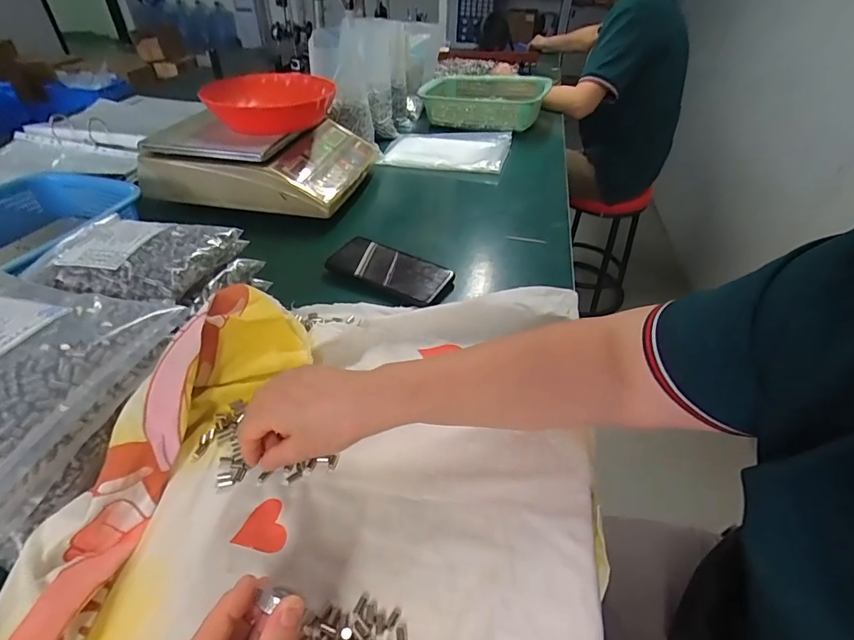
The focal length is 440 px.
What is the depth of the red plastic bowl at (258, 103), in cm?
73.0
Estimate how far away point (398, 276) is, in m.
0.57
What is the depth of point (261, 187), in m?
0.73
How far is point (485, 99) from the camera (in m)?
1.05
